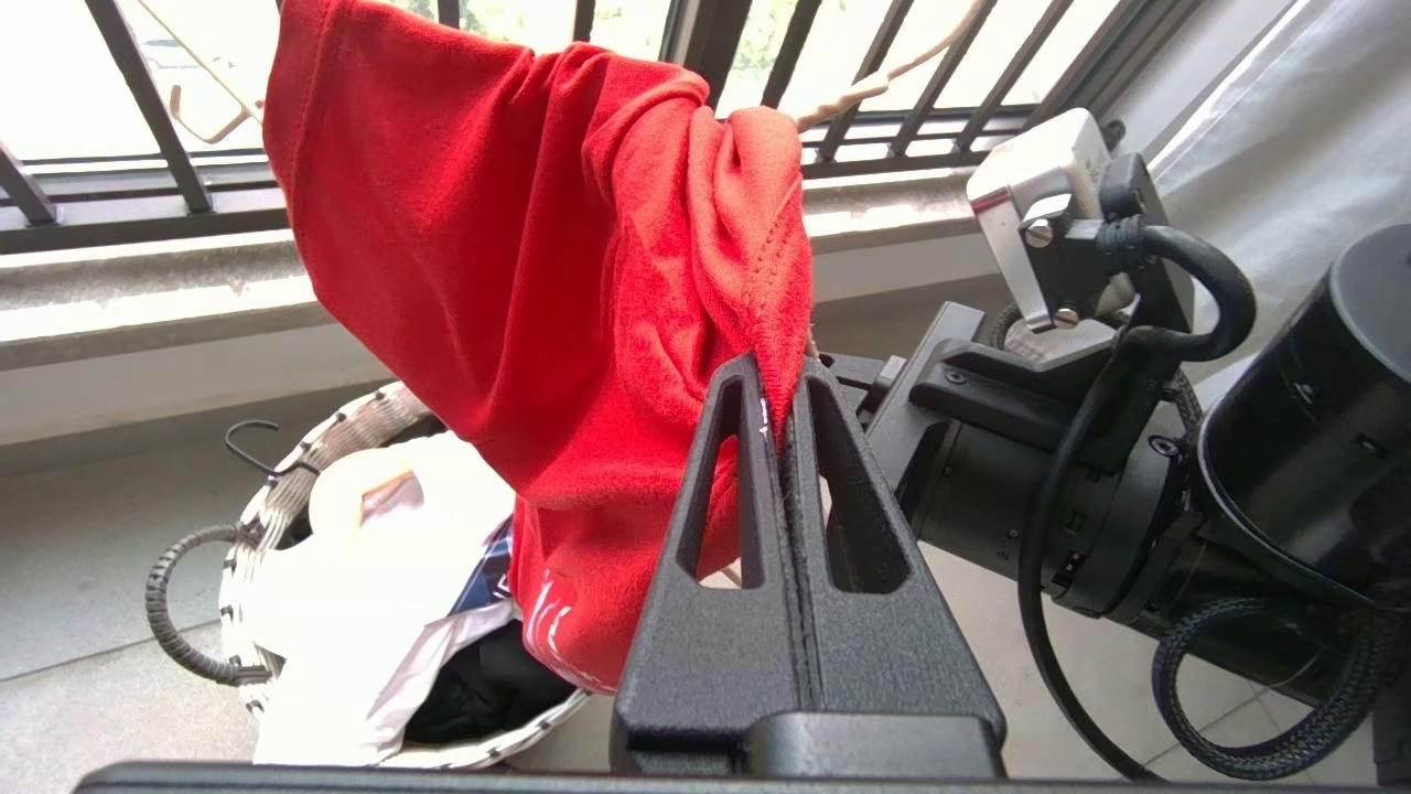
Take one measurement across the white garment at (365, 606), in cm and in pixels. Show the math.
True size ≈ 17.1 cm
Edges: (296, 545), (438, 670)
Size in pixels = √((438 − 296)² + (670 − 545)²) = 189 px
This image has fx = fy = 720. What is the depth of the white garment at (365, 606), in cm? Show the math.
Depth = focal length × true size / size in pixels = 720 × 17.1 / 189 = 65.1 cm
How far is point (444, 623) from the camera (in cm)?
62.2
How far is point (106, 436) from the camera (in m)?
0.880
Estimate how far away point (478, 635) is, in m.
0.650
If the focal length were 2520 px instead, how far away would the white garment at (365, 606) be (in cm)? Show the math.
Depth = focal length × true size / size in pixels = 2520 × 17.1 / 189 = 228.0 cm
